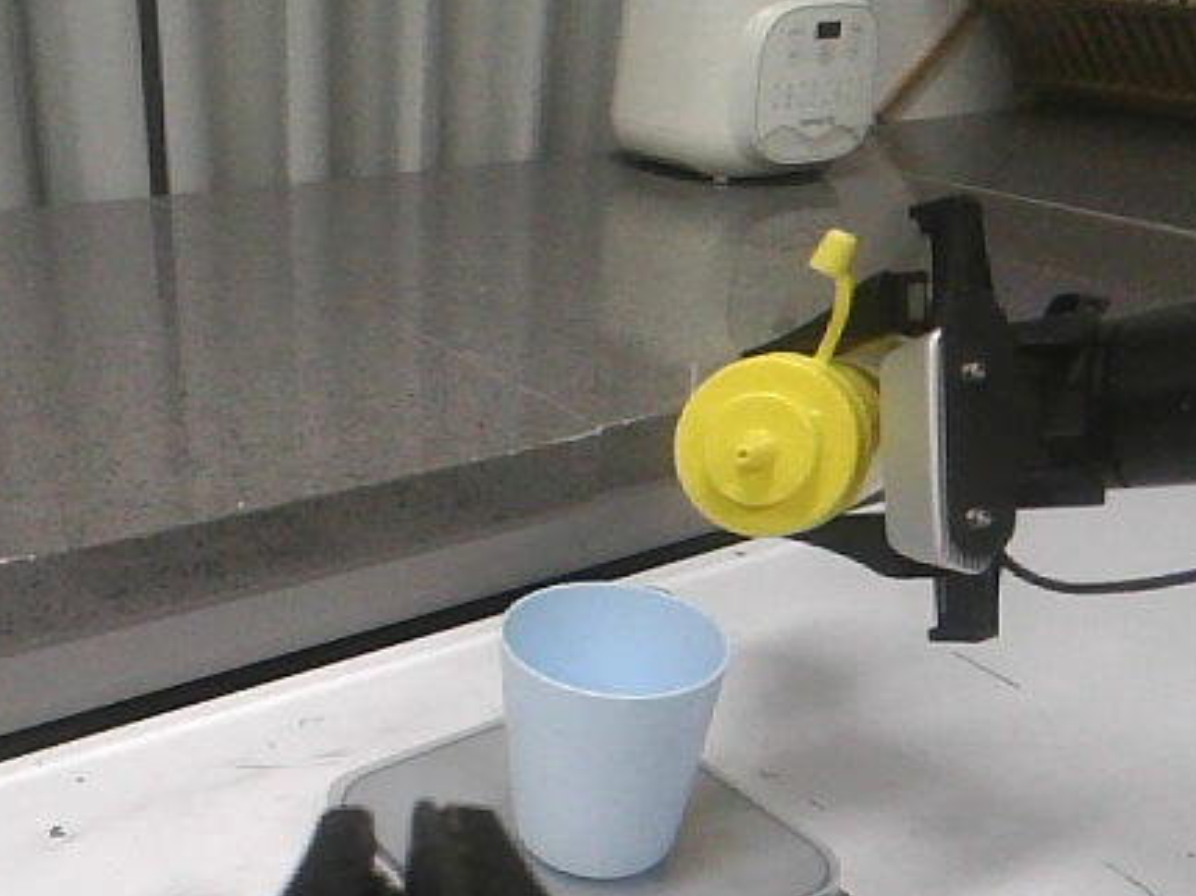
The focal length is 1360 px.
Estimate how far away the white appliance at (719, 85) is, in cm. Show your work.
True size ≈ 23.9 cm
Edge pixels: (614, 85), (878, 85)
Apparent size = 878 - 614 = 264 px
Depth = focal length * true size / apparent size = 1360 * 23.9 / 264 = 123.1 cm
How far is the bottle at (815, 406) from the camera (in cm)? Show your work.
True size ≈ 5.2 cm
Edge pixels: (755, 355), (876, 457)
Apparent size = sqrt((876 - 755)^2 + (457 - 355)^2) = 158 px
Depth = focal length * true size / apparent size = 1360 * 5.2 / 158 = 44.8 cm
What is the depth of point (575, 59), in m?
1.365
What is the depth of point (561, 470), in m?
0.694
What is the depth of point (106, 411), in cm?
71.0
